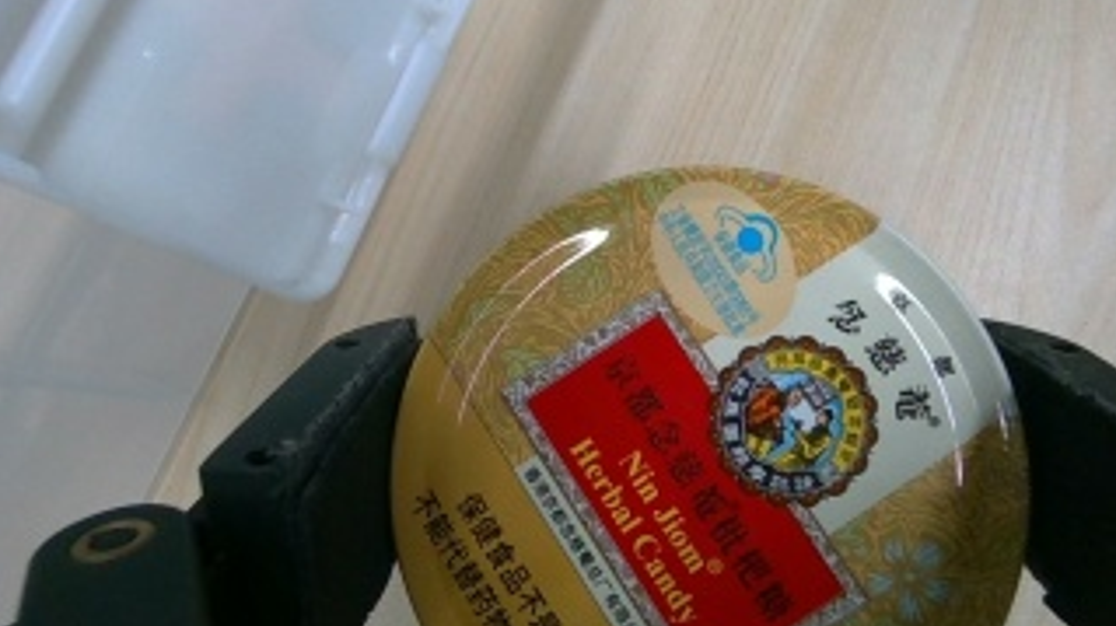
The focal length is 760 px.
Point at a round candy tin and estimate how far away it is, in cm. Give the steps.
Pixel: (711, 459)
Opposite edges: (397, 451), (1023, 451)
Apparent size = 1023 - 397 = 626 px
True size ~ 6.6 cm
Depth = focal length * true size / apparent size = 760 * 6.6 / 626 = 8.0 cm
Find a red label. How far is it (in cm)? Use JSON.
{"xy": [736, 578], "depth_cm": 7.7}
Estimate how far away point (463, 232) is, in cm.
16.9
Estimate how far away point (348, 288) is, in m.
0.167
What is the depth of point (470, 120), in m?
0.174
